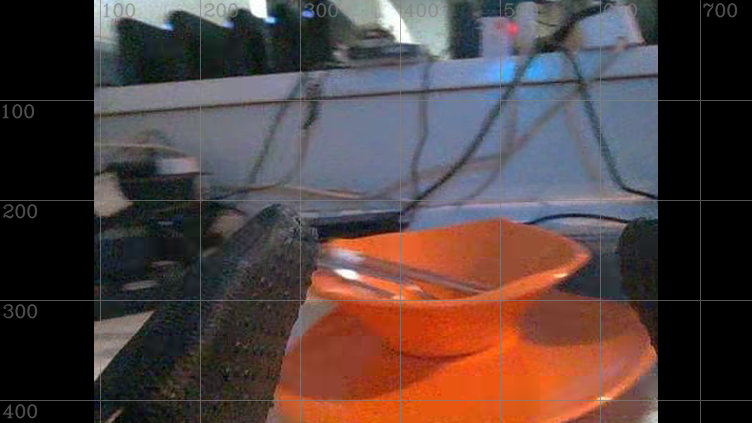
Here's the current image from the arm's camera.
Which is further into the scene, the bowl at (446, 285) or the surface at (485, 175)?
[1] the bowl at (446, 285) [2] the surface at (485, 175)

[2] the surface at (485, 175)

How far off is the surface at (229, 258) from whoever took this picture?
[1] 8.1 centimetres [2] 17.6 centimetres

[1] 8.1 centimetres

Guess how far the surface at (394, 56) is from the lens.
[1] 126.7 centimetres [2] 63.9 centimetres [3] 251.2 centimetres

[2] 63.9 centimetres

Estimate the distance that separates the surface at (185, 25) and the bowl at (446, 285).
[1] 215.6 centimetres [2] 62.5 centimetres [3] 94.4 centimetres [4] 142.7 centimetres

[2] 62.5 centimetres

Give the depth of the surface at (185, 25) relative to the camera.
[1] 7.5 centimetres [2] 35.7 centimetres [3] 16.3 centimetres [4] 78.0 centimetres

[4] 78.0 centimetres

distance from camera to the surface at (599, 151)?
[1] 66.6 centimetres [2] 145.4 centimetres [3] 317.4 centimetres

[1] 66.6 centimetres

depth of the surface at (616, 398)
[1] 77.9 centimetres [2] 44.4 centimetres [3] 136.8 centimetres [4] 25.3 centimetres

[4] 25.3 centimetres

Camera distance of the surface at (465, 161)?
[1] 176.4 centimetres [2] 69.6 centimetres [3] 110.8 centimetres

[2] 69.6 centimetres

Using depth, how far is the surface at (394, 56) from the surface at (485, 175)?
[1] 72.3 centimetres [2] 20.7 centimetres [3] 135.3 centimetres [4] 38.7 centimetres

[2] 20.7 centimetres

